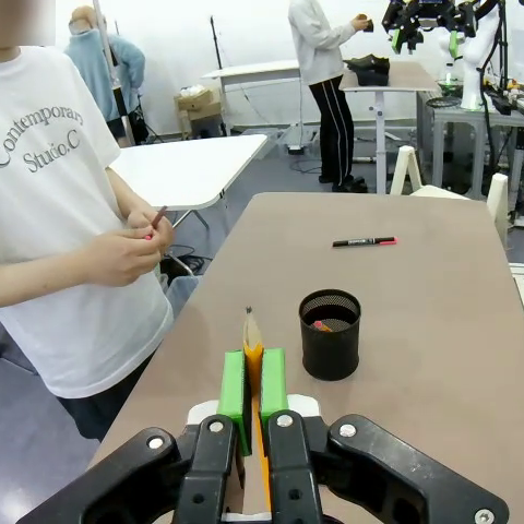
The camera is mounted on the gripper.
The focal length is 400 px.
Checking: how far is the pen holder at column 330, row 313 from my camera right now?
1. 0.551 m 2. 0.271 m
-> 1
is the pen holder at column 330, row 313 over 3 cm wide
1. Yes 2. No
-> 1
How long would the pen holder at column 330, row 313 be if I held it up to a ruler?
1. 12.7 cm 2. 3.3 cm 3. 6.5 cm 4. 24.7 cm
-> 1
